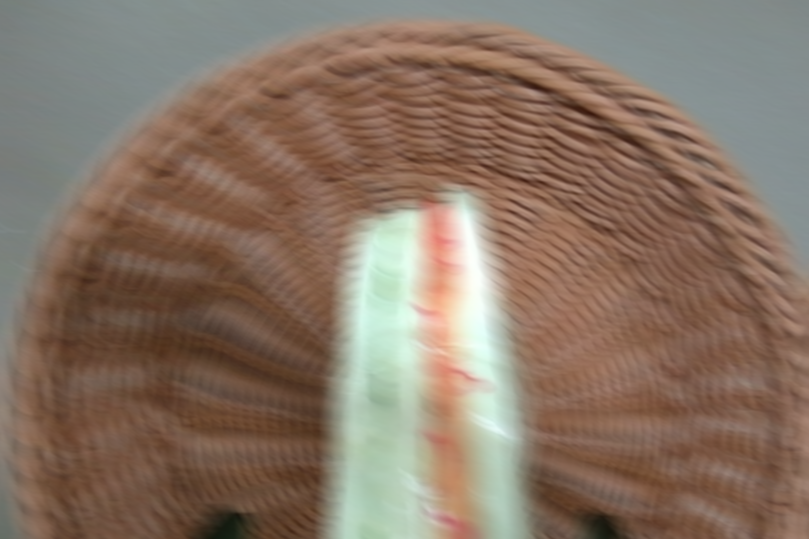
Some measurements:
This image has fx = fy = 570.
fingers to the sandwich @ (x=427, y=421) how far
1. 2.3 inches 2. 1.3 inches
2
